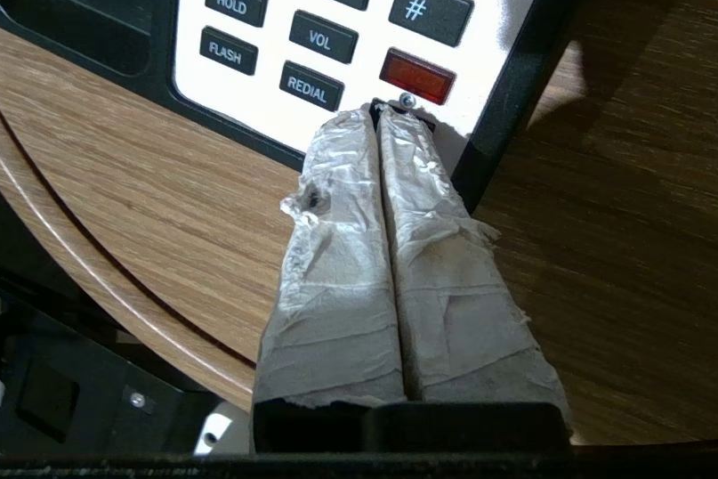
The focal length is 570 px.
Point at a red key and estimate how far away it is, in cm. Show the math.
Position in the image: (415, 76)
Edges: (384, 62), (449, 90)
Size in pixels = √((449 - 384)² + (90 - 62)²) = 71 px
Real size ≈ 1.4 cm
Depth = focal length · real size / size in pixels = 570 · 1.4 / 71 = 11.2 cm
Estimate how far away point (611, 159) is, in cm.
13.6
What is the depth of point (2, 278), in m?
0.471
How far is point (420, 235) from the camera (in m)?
0.088
